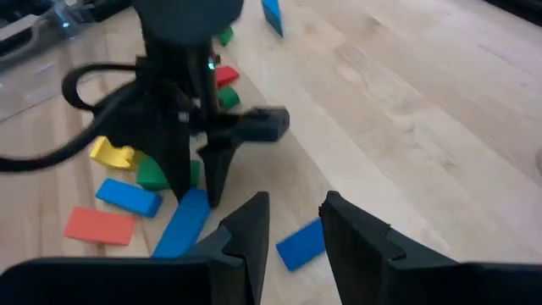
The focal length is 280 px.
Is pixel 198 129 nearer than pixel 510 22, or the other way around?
pixel 198 129

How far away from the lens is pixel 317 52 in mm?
360

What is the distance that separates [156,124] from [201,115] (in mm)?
56

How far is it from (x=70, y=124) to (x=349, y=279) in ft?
1.498

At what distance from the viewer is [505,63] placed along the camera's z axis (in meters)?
0.292

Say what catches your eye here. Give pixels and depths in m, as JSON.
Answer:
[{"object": "short blue block", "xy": [301, 246], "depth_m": 0.231}, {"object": "long blue block", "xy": [180, 228], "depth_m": 0.264}]

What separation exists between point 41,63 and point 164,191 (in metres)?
0.414

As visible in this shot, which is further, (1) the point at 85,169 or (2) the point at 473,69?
(1) the point at 85,169

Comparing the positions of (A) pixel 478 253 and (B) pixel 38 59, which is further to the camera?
(B) pixel 38 59

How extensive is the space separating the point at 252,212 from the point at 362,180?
20.2 cm

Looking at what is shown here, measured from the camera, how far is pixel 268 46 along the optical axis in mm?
387

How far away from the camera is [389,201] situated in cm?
24.8

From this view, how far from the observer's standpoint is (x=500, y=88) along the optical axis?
279 millimetres

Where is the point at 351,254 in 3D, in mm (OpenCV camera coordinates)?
(22, 28, 76)

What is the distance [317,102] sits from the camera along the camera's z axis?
321 mm

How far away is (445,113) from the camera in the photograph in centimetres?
27.8

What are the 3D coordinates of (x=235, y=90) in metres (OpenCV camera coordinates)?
(-0.049, -0.082, 0.358)

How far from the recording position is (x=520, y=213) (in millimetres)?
221
